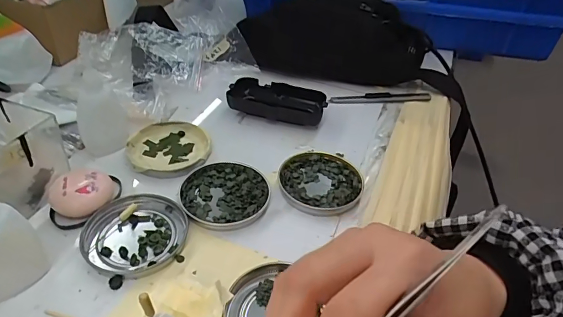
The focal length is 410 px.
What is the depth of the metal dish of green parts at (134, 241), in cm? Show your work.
Opposite edges: (79, 237), (187, 237)
Actual size ≈ 8.6 cm
Apparent size = 187 - 79 = 108 px
Distance = focal length · actual size / apparent size = 410 · 8.6 / 108 = 32.6 cm
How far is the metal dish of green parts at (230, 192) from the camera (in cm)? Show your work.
Opposite edges: (178, 195), (270, 195)
Actual size ≈ 8.2 cm
Apparent size = 270 - 178 = 92 px
Distance = focal length · actual size / apparent size = 410 · 8.2 / 92 = 36.5 cm
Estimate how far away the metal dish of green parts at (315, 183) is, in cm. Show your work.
Opposite edges: (279, 183), (363, 183)
Actual size ≈ 8.0 cm
Apparent size = 363 - 279 = 84 px
Distance = focal length · actual size / apparent size = 410 · 8.0 / 84 = 39.0 cm
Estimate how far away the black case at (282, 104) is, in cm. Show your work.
Opposite edges: (227, 91), (323, 111)
Actual size ≈ 11.4 cm
Apparent size = √((323 - 227)² + (111 - 91)²) = 98 px
Distance = focal length · actual size / apparent size = 410 · 11.4 / 98 = 47.7 cm
